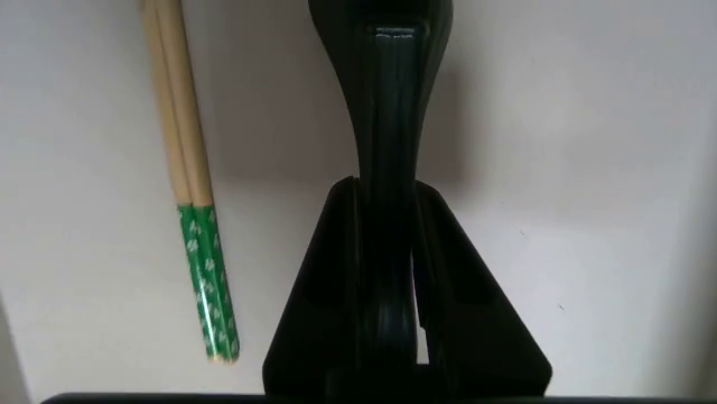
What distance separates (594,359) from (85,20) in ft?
0.894

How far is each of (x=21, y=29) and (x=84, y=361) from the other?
0.528ft

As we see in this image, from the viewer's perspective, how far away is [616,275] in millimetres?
167

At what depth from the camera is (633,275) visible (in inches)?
6.55

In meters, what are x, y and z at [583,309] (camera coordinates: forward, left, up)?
(0.174, -0.108, -0.052)

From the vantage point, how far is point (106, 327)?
187mm

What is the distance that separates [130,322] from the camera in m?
0.186

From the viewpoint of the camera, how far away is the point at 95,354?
19.3 centimetres

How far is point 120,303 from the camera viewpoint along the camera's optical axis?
0.182 m

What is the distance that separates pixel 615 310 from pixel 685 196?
0.060 metres

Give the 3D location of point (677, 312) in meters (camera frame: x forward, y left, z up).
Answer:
(0.165, -0.146, -0.051)

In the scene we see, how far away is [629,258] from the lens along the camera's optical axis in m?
0.163

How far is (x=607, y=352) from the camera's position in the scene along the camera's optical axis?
0.182m

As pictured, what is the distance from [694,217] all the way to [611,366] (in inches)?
3.33

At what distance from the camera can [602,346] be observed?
0.593 feet

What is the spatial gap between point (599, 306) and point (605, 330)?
15 mm

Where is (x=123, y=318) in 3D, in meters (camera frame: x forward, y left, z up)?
(0.185, 0.118, -0.060)

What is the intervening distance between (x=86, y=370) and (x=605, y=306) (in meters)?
0.267
